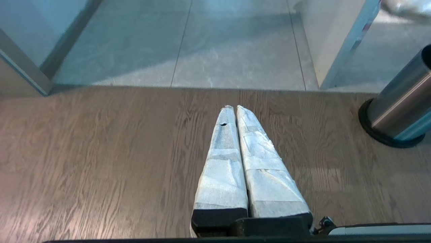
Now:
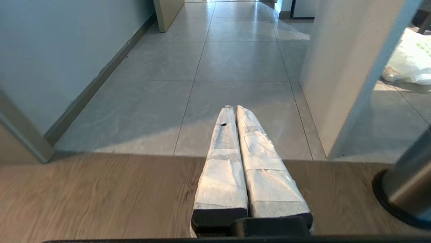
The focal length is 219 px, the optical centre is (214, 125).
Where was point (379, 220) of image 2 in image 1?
[359, 141]
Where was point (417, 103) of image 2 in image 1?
[418, 35]
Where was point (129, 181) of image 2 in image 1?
[130, 111]
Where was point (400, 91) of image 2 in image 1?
[404, 24]
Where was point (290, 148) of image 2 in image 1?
[286, 79]
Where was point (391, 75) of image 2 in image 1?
[398, 5]
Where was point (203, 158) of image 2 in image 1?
[200, 88]
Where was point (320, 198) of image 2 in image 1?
[308, 123]
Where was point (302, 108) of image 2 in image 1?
[300, 41]
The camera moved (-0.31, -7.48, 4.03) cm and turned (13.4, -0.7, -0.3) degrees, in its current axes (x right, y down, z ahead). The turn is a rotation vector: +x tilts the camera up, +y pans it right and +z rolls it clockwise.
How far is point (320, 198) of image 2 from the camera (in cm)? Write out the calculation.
In image 1: (308, 123)
Lens distortion: small
With the camera's turn undone = (308, 123) rotated by (-13.4, 0.7, 0.3) degrees = (314, 176)
Parallax in y = 176 - 198 = -22 px
Pixels from centre = 176 - 125 = 51 px
Depth = (focal length · move down - pixels from centre · move ahead) / parallax = (219 · (-7.48) - 51 · 4.03) / (-22) = (-1638.12 - 205.53) / (-22) = -1843.65 / (-22) = 83.8 cm
